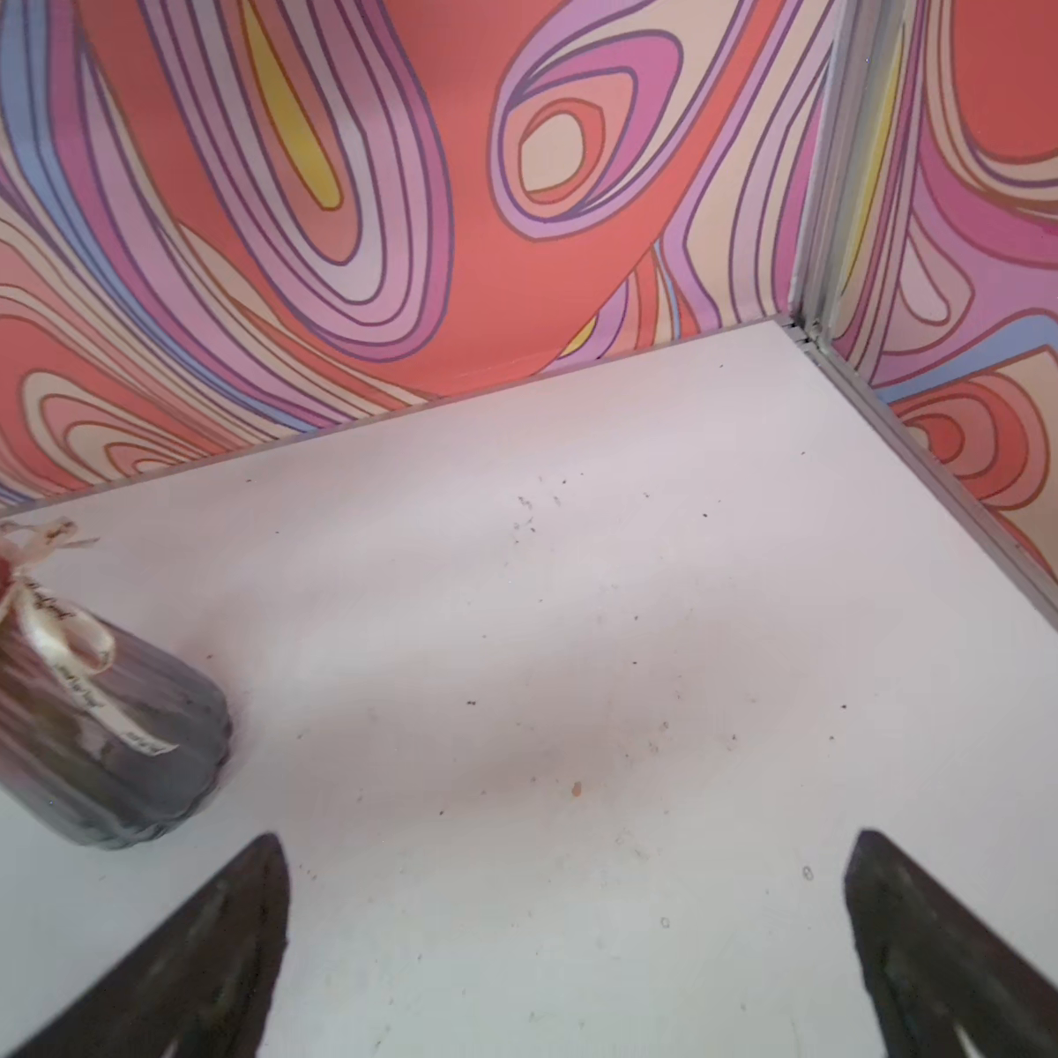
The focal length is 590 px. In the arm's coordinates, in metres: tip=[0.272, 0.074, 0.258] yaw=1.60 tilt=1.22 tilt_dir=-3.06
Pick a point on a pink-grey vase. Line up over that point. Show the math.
Pink-grey vase: pixel (48, 697)
Going straight down, the gripper lands at: (624, 1028)
Error right in the image ≈ -0.253 m
Error up in the image ≈ 0.108 m
Image right, in the arm's axes = (cos(yaw), sin(yaw)) = (cos(1.60), sin(1.60)) = (-0.029, 1.000)
Image up, in the arm's axes = (-sin(yaw), cos(yaw)) = (-1.000, -0.029)
Move = error right × image right + error up × image up = -0.253 × (-0.029, 1.000) + 0.108 × (-1.000, -0.029) = (-0.101, -0.256) m
New position = tip + move = (0.272, 0.074) + (-0.101, -0.256) = (0.171, -0.182) m
Length of the move = √((-0.101)² + (-0.256)²) = 0.275 m
Lined up before moving (within 0.02 m)? 0.275 ≥ 0.02, so no
